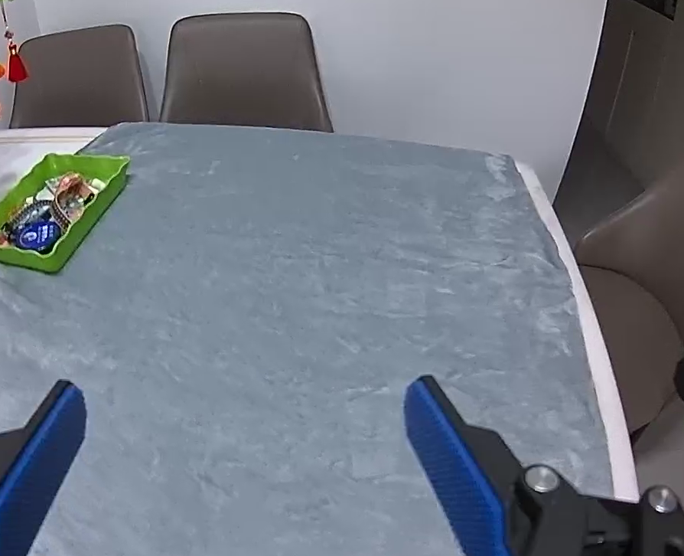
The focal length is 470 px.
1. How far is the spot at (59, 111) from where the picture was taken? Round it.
roughly 1.09 m
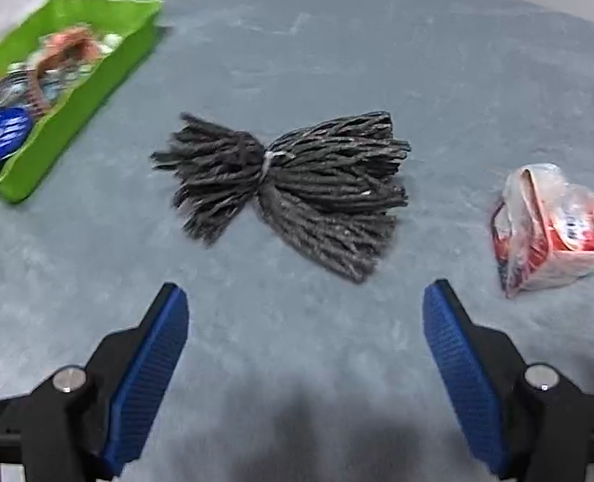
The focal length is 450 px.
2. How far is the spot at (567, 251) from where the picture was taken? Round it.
roughly 0.23 m
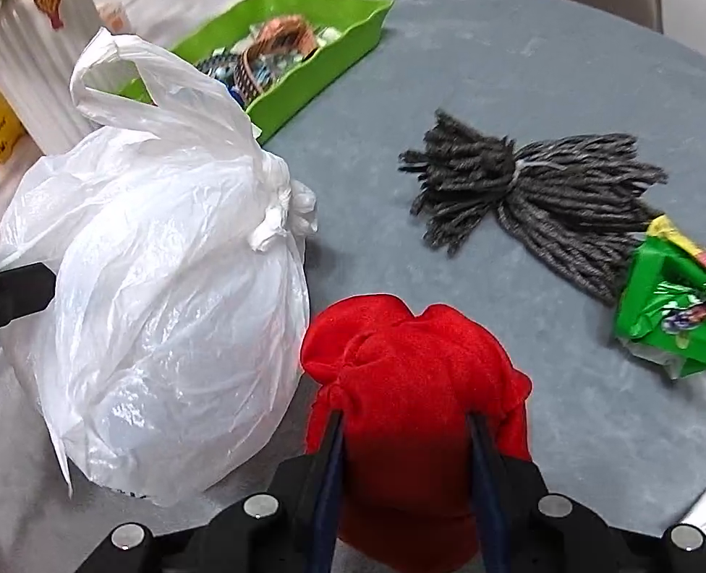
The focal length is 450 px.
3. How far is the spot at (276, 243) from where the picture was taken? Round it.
roughly 0.18 m
